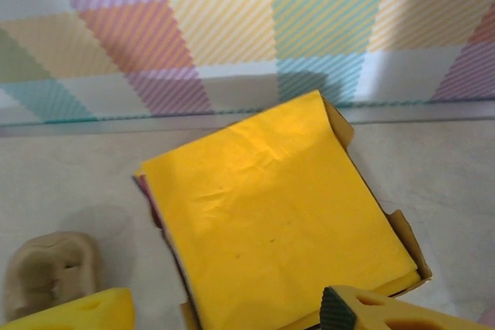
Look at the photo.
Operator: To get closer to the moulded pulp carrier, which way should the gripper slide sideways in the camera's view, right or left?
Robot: Left
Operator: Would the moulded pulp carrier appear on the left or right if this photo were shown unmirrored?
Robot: Left
